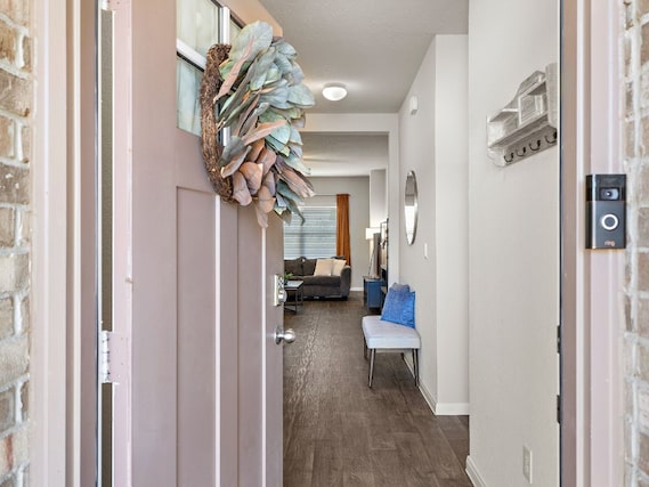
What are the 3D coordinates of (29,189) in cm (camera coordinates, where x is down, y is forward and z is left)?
(-9, 77, 48)

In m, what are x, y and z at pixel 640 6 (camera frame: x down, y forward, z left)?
(-0.39, 0.75, -0.52)

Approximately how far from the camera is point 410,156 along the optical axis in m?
4.57

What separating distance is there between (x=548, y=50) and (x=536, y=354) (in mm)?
1012

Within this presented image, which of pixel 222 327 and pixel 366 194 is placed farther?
pixel 366 194

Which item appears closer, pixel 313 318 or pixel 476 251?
pixel 476 251

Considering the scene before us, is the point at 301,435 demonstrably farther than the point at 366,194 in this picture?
No

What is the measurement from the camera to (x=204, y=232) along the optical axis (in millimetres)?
1201

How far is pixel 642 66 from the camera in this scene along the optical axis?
743 mm

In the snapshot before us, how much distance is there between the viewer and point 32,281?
0.77 m

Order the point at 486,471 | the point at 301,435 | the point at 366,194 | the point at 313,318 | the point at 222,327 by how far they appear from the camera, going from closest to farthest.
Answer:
the point at 222,327, the point at 486,471, the point at 301,435, the point at 313,318, the point at 366,194

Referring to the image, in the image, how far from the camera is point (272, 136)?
1201 mm

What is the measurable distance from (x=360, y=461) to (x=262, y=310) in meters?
1.44

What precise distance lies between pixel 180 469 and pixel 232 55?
100cm

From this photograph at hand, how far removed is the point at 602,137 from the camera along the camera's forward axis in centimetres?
80

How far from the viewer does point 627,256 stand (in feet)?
2.53

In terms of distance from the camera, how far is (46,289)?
2.58ft

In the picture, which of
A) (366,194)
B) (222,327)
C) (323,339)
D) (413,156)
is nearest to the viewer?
(222,327)

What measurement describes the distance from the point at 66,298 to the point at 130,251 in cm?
14

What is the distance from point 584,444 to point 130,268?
903 millimetres

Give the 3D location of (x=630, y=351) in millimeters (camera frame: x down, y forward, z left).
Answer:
(183, 766, -517)

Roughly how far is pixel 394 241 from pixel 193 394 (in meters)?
4.80

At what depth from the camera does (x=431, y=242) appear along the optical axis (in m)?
3.48
